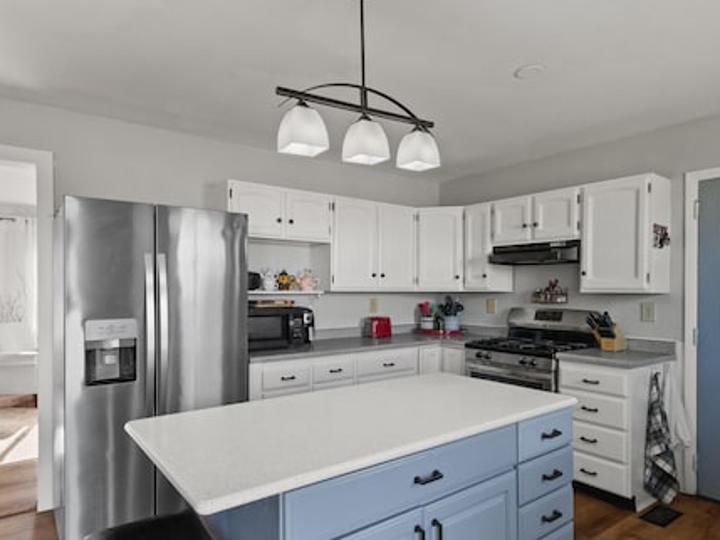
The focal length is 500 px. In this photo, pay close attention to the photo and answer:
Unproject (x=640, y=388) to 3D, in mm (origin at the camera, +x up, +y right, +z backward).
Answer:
(-736, 1732, -3062)

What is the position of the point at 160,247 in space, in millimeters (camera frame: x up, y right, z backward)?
(113, -1036, -2609)

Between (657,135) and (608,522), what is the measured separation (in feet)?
8.40

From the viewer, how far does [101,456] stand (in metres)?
2.43

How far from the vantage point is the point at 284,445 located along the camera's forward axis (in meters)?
1.44

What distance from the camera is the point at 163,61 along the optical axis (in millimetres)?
2525

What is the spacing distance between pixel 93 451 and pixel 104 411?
20 centimetres

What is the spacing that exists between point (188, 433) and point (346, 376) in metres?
2.12

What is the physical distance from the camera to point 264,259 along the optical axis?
3.92 meters

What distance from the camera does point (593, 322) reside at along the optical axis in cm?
366

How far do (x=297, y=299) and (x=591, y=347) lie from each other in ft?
7.52

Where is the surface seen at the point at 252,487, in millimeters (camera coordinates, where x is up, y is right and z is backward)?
(-505, -249, -1136)

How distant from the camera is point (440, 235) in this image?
444 cm

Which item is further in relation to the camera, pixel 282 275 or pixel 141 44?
pixel 282 275

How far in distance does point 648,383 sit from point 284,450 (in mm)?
2696

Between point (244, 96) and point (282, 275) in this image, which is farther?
point (282, 275)

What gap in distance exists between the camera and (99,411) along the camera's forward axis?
2436 mm

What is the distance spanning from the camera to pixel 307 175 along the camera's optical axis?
4268 millimetres

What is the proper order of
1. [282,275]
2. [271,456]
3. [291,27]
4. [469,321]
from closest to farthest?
[271,456] → [291,27] → [282,275] → [469,321]

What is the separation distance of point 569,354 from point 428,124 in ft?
6.80

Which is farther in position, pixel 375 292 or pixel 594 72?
pixel 375 292

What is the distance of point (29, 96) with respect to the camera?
2919 mm

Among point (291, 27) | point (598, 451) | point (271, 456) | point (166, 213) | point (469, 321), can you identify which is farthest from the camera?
point (469, 321)
